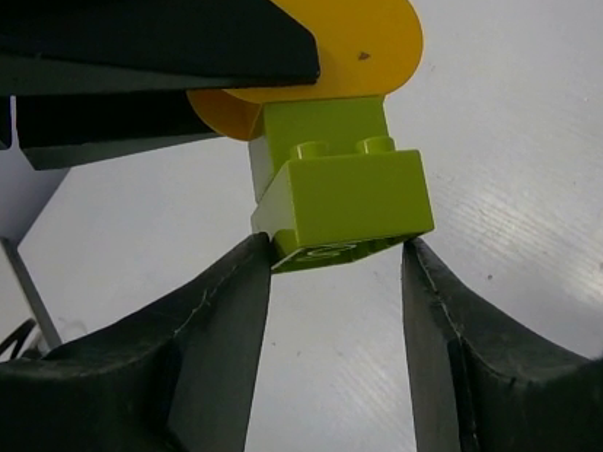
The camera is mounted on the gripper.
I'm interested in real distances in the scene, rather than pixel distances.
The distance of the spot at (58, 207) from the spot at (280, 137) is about 592 millimeters.
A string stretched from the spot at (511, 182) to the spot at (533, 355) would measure 285 millimeters.
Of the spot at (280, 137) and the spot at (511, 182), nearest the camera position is the spot at (280, 137).
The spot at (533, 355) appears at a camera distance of 73 millimeters.
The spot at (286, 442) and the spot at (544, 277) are 194 millimeters apart.
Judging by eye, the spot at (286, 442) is 380 millimeters from the camera.
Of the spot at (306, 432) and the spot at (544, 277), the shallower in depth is the spot at (544, 277).
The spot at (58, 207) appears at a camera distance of 668 millimeters.
